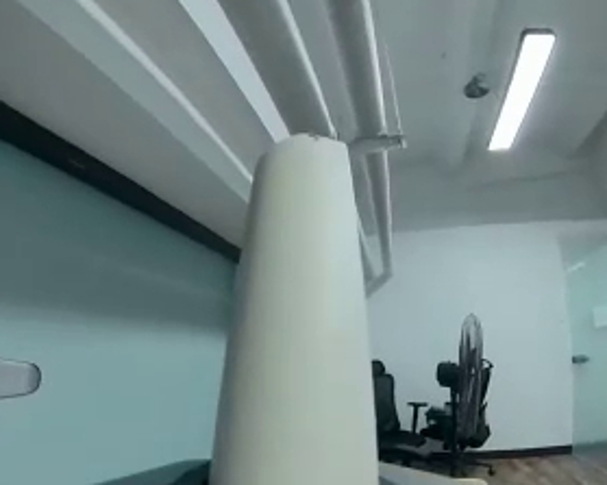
**Question:** Guess how far the surface at (473, 251) is from the lens. Give it in m.
**Answer:** 3.29

**Question:** Compare the depth of the surface at (457, 107) and the surface at (331, 68). Which is farther?
**Answer:** surface at (457, 107)

**Question:** what is the distance from camera to the surface at (386, 175) minus the distance to the surface at (286, 64)
Give it in m.
**Answer:** 0.63

